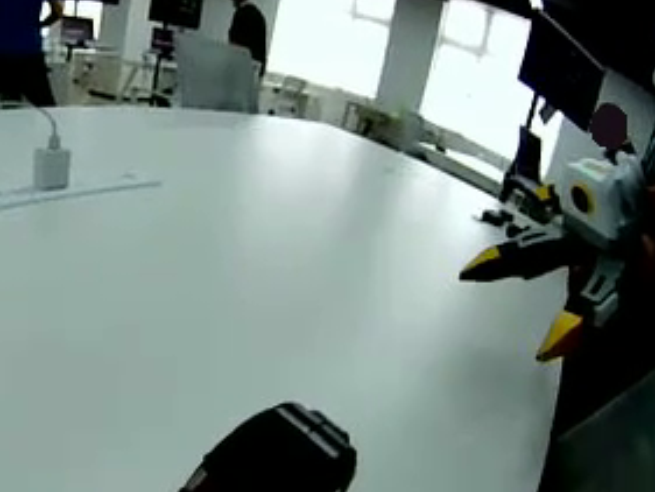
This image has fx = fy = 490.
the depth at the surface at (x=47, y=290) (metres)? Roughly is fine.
I'd estimate 0.34 metres.

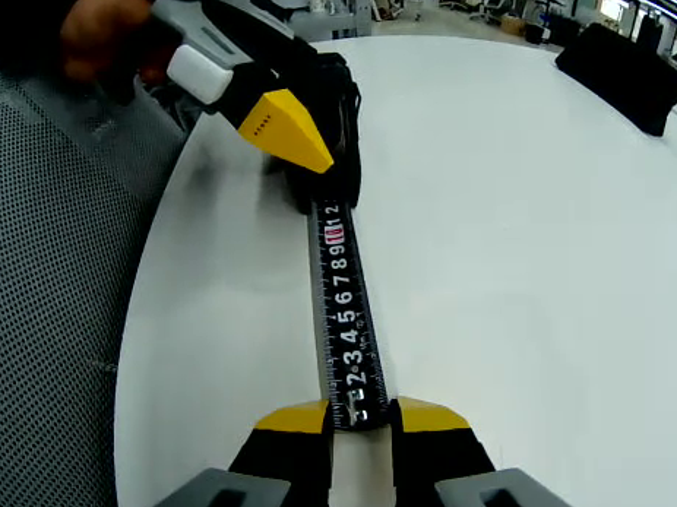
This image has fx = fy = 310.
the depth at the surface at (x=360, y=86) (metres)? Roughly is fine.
I'd estimate 0.31 metres.

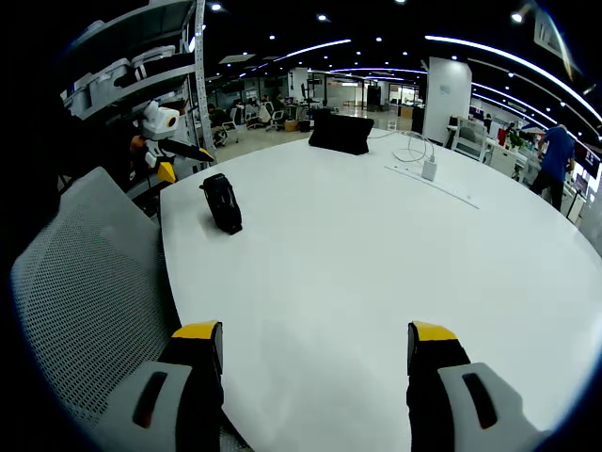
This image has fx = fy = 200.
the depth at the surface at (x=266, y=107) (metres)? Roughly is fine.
I'd estimate 4.52 metres.

